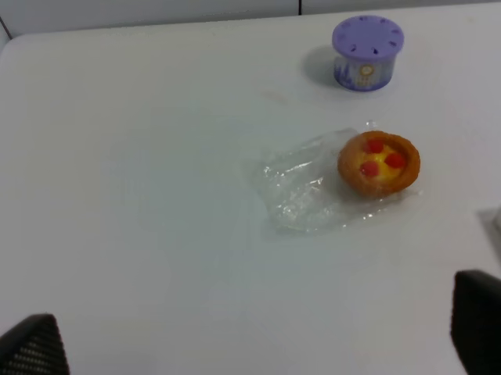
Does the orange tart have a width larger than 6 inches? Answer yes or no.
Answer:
No.
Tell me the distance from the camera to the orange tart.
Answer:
Roughly 17.5 inches from the viewpoint.
